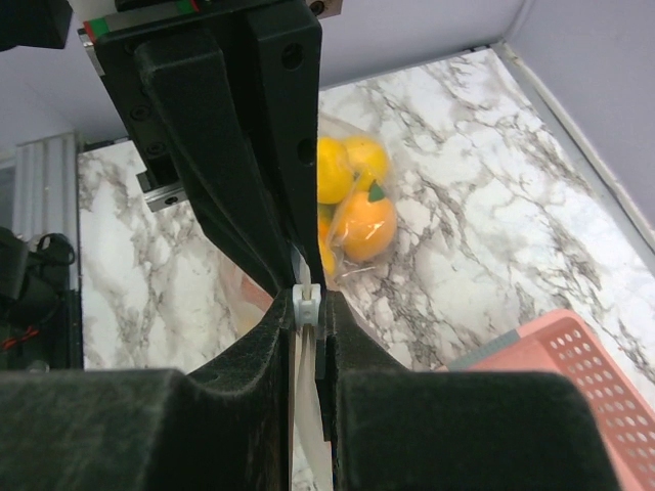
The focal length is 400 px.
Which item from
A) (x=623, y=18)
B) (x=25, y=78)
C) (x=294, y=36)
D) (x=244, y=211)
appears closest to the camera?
(x=294, y=36)

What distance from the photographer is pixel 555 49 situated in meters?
0.61

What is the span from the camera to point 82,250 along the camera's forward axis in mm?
550

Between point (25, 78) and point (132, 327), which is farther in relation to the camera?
point (25, 78)

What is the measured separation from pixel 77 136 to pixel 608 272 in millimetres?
800

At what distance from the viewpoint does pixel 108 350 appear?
0.49m

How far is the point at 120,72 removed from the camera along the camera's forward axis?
11.2 centimetres

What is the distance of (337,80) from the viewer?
686 mm

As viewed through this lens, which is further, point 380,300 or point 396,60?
point 396,60

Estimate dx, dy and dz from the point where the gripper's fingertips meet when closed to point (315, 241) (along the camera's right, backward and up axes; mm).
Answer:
(1, -8, 20)

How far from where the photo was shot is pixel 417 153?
59.3cm

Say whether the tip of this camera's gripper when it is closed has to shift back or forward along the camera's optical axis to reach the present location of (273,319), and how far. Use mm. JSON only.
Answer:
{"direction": "back", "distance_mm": 39}

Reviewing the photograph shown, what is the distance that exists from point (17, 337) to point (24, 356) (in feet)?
0.09

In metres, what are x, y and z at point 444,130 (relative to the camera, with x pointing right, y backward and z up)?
(0.175, -0.610, 0.178)

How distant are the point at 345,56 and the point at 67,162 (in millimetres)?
469

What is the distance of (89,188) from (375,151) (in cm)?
42.5

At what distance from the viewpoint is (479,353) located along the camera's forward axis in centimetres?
38.6

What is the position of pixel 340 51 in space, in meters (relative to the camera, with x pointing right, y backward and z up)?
(0.017, -0.644, 0.314)

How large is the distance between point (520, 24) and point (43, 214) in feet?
2.64

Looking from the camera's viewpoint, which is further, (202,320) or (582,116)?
(582,116)

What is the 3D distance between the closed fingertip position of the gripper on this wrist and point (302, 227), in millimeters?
26

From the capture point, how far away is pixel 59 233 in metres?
0.55

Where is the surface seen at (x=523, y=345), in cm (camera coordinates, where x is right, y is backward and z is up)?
(22.4, -46.2, -11.3)

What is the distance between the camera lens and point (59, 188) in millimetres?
595

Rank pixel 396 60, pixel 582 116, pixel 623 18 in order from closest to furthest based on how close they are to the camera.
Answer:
1. pixel 623 18
2. pixel 582 116
3. pixel 396 60

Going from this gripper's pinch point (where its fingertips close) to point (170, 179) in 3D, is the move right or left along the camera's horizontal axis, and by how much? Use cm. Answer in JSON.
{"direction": "left", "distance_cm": 6.5}

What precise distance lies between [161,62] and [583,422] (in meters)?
0.11
